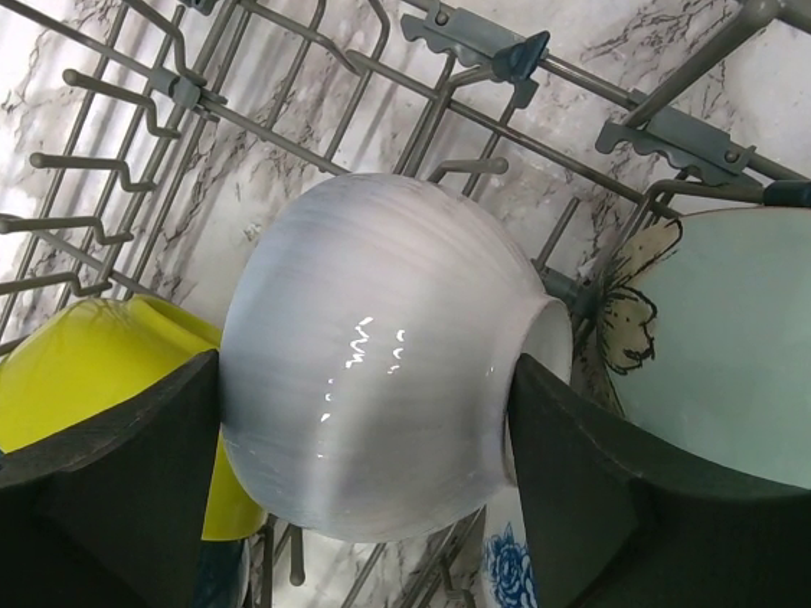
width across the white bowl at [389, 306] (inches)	2.9
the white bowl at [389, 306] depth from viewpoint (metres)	0.130
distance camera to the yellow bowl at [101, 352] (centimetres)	18.0
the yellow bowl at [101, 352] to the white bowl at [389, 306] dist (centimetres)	10.6
